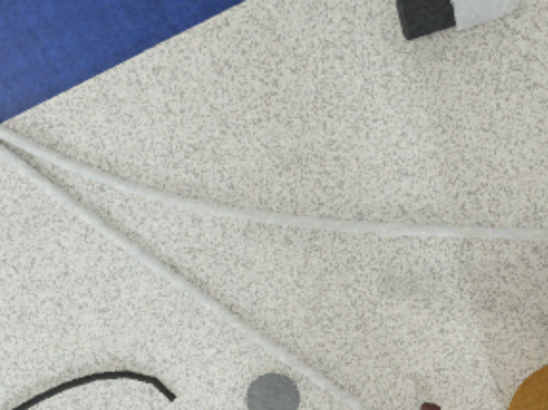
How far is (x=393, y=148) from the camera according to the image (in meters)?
0.338

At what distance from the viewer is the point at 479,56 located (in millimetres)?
335

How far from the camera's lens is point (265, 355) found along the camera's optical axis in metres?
0.344

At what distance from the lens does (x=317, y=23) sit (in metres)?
0.331

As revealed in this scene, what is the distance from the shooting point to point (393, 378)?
0.348 meters

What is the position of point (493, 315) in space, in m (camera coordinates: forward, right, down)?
(0.347, 0.094, 0.047)

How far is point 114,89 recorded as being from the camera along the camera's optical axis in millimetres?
330

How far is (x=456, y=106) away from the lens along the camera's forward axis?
337 mm

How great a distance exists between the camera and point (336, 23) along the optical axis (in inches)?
13.05

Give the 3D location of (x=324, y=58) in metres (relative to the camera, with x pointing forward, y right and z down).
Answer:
(0.333, 0.020, -0.058)

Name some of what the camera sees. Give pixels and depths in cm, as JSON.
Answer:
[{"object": "coin", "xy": [273, 399], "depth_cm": 34.4}, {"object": "plug", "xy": [458, 0], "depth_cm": 31.7}]
